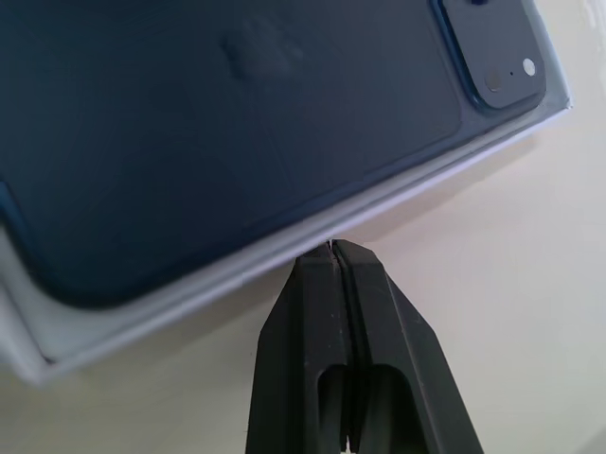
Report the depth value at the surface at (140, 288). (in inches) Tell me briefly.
The z-distance from the camera to the surface at (140, 288) is 3.1 in.
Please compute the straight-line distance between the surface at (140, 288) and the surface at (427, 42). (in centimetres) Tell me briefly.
Taking depth into account, the surface at (140, 288) and the surface at (427, 42) are 10.4 cm apart.
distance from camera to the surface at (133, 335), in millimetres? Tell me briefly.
The surface at (133, 335) is at a depth of 80 mm.
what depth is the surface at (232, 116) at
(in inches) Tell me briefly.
In this image, the depth of the surface at (232, 116) is roughly 3.3 in.
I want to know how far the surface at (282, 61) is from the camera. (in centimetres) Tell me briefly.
The surface at (282, 61) appears at a camera distance of 9.1 cm.
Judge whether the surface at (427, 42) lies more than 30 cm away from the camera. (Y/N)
N
